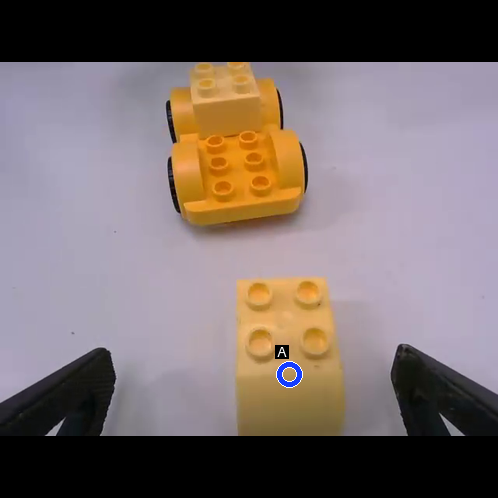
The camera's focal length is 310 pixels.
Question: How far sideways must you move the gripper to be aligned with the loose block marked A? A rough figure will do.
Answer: 10 mm to the right

